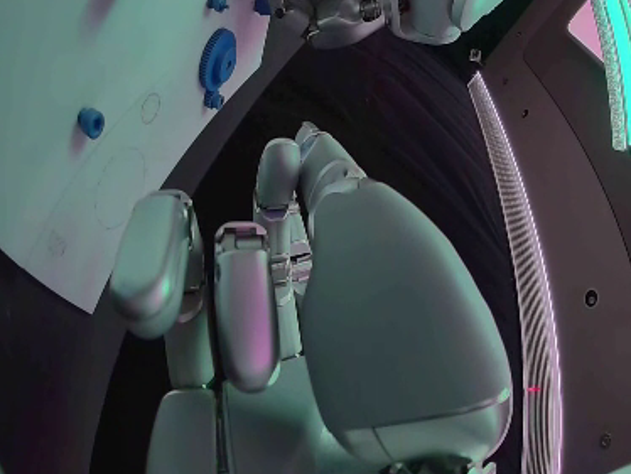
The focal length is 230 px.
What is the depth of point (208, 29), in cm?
18.4
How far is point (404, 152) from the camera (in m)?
1.05
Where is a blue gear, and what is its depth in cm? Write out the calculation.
Position in the image: (218, 59)
Edge pixels: (217, 31), (217, 107)
Span in the image = 107 - 31 = 76 px
Physical span ≈ 7.5 cm
Distance from the camera = focal length · physical span / span in the image = 230 · 7.5 / 76 = 22.7 cm
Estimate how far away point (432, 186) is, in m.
1.06
